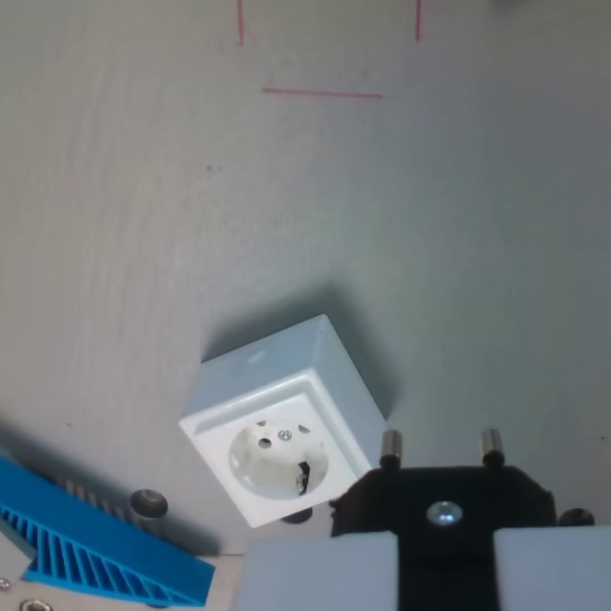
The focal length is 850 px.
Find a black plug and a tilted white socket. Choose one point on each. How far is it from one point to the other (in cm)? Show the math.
Black plug: at (443, 499), depth ≈ 11.7 cm
Tilted white socket: at (285, 422), depth ≈ 35.3 cm
Difference across the image ≈ 6.3 cm
Depth difference = 35.3 - 11.7 = 23.6 cm
Straight-line distance = √(difference across the image² + depth difference²) = √(6.3² + 23.6²) = 24.4 cm
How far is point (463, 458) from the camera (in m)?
0.401
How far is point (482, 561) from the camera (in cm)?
10.7
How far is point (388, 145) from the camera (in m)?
0.332
